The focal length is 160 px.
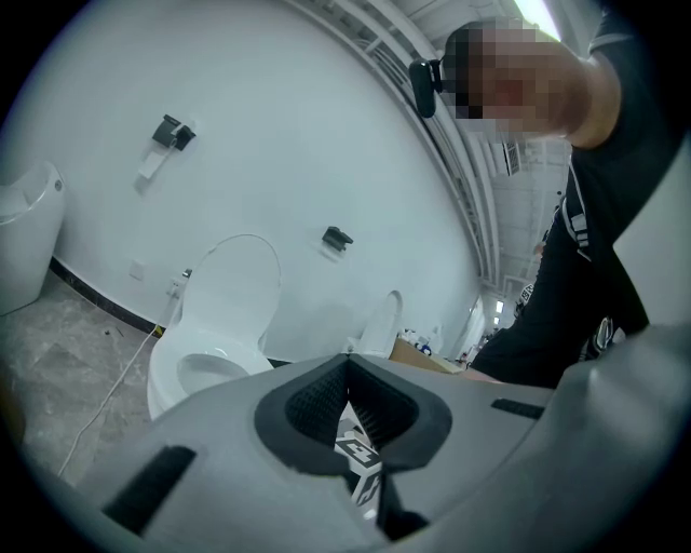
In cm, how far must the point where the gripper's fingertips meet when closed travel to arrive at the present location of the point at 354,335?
141.5

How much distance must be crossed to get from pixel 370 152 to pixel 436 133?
3.069 ft

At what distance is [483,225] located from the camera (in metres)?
1.91

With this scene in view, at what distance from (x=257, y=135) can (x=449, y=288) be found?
2927 millimetres

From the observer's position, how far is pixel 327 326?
1249 millimetres

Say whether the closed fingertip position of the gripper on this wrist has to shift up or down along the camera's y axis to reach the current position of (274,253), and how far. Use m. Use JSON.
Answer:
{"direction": "up", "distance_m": 0.145}

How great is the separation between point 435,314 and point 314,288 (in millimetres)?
2050

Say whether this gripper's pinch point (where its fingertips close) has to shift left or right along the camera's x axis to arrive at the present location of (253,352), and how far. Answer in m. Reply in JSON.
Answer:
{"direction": "left", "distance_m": 0.368}

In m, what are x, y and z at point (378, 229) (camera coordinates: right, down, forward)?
(0.261, -0.373, 1.288)

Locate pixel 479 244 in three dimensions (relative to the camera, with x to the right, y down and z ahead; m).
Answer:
(2.376, -0.545, 2.406)

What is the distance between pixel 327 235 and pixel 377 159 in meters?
0.76

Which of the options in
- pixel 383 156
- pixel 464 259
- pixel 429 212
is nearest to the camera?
pixel 383 156

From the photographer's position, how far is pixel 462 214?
76.68 inches

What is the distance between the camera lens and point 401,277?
1.59m

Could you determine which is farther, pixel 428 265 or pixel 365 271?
pixel 428 265

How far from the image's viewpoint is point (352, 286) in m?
1.28

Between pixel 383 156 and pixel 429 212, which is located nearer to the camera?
pixel 383 156

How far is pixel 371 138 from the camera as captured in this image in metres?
1.04

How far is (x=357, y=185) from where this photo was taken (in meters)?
1.09

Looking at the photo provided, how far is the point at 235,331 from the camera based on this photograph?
55.9 centimetres

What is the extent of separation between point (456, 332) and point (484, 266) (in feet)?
5.35

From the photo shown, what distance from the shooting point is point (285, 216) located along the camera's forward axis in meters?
0.89

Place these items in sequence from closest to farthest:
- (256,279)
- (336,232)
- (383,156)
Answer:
(256,279) < (336,232) < (383,156)

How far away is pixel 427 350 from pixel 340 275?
0.95 m

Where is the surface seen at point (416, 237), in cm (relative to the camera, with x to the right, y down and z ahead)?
(71.8, -39.3, 158.0)

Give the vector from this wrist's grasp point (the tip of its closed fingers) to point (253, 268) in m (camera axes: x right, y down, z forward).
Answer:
(-0.379, -0.080, 0.489)
